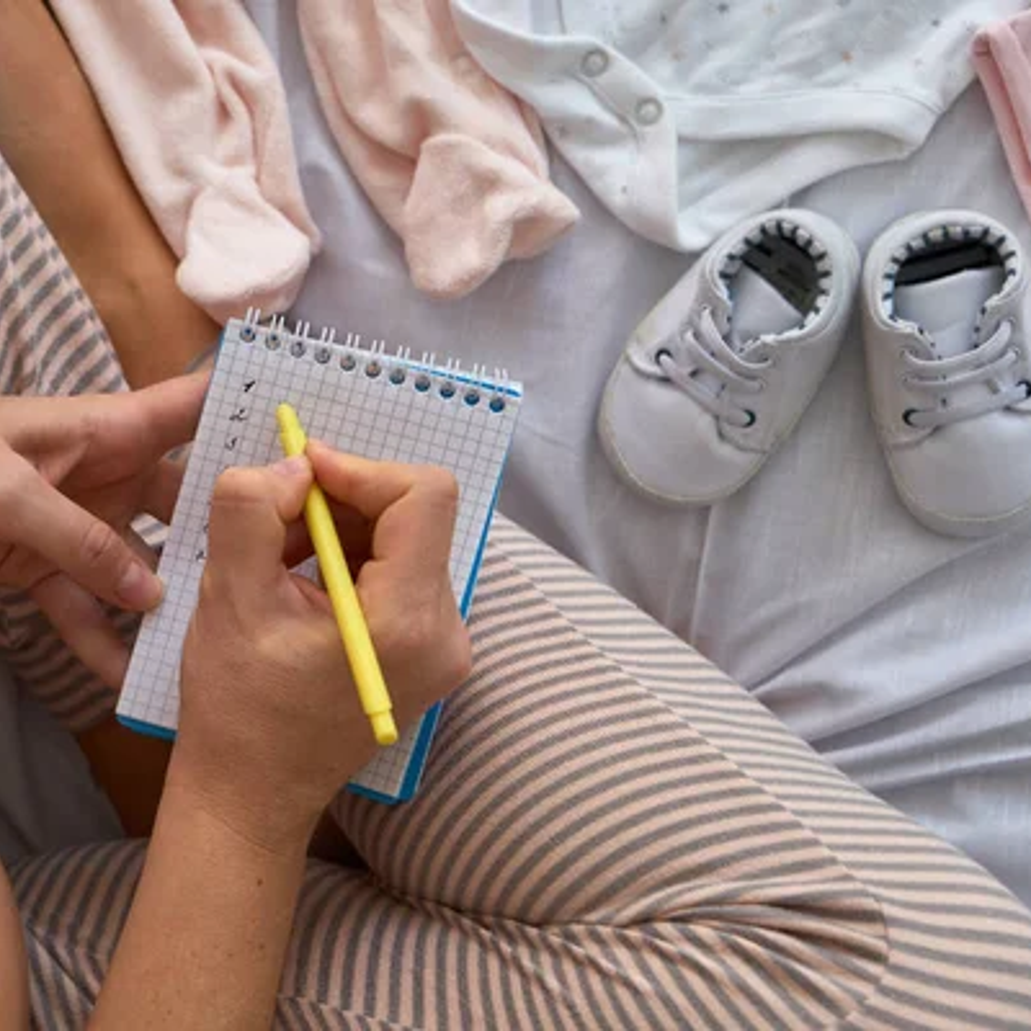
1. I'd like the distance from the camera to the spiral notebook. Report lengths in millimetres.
about 727 millimeters
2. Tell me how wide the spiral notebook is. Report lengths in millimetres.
about 110 millimeters
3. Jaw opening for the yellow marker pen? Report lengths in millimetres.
about 8 millimeters
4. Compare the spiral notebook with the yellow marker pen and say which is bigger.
the spiral notebook
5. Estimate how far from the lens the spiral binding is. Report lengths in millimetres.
about 724 millimeters
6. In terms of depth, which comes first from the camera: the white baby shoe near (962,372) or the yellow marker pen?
the yellow marker pen
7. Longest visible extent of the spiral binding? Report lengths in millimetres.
about 99 millimeters
